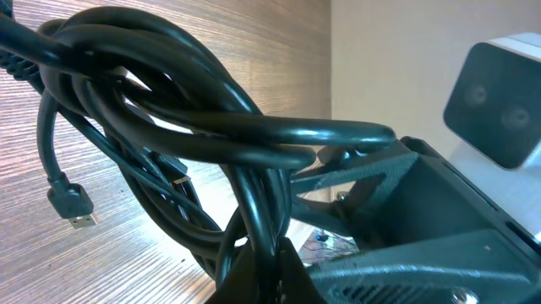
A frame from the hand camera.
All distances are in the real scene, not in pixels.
need distance pixel 177,23 to pixel 425,38
27.6 in

What's the camera depth reading for pixel 425,38?
29.6 in

So is pixel 21,187 further from the camera than 20 in, would you say?
no

Is pixel 342,69 or pixel 333,277 the nearer one?
pixel 333,277

Could you figure out which of pixel 224,187 and pixel 188,121 is farther away?
pixel 224,187

Camera-to-pixel 177,23 range?
13.4 in

